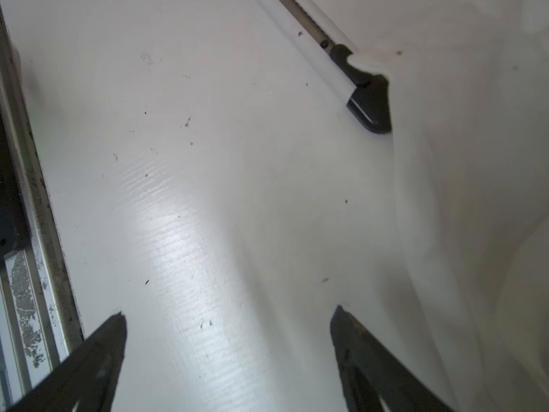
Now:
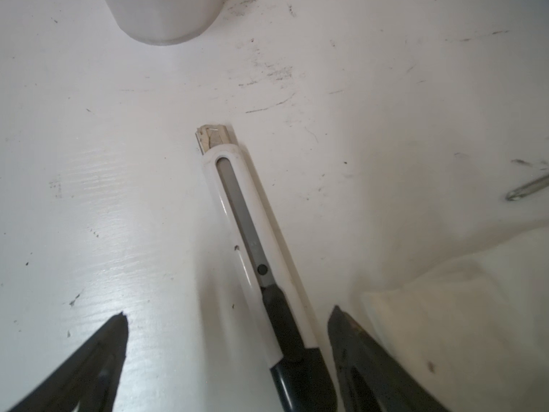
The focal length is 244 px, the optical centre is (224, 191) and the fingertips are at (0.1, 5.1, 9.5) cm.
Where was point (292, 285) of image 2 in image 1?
[351, 41]
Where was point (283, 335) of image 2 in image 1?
[351, 71]
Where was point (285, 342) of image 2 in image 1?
[354, 75]
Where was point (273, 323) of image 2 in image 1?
[342, 65]
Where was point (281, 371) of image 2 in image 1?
[356, 100]
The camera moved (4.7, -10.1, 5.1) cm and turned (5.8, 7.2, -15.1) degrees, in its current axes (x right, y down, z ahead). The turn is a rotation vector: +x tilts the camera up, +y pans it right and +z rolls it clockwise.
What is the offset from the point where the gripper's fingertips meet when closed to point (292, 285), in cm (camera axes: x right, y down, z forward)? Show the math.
Same point in image 1: (351, 41)
Lens distortion: small, but non-square pixels can throw off triangulation
Depth ~ 13.2 cm
Right of the camera ~ 3.7 cm
Down from the camera ~ 4.8 cm
Offset = (right, down, depth) - fingertips = (3.7, 4.8, 13.2) - (0.1, 5.1, 9.5) = (3.6, -0.3, 3.7) cm
Between the fingers? no
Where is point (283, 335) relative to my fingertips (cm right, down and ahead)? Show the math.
Same point in image 1: (351, 71)
Lens distortion: small, but non-square pixels can throw off triangulation
Depth ~ 12.1 cm
Right of the camera ~ 2.9 cm
Down from the camera ~ 6.6 cm
Offset = (right, down, depth) - fingertips = (2.9, 6.6, 12.1) - (0.1, 5.1, 9.5) = (2.8, 1.5, 2.6) cm
Between the fingers? no
